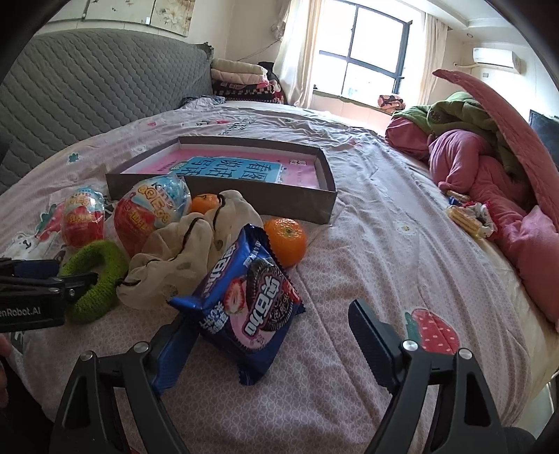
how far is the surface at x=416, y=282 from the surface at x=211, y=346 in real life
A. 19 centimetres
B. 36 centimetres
A.
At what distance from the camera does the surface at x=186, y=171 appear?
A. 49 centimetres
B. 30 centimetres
B.
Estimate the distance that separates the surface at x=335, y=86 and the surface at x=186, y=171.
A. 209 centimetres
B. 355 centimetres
B.
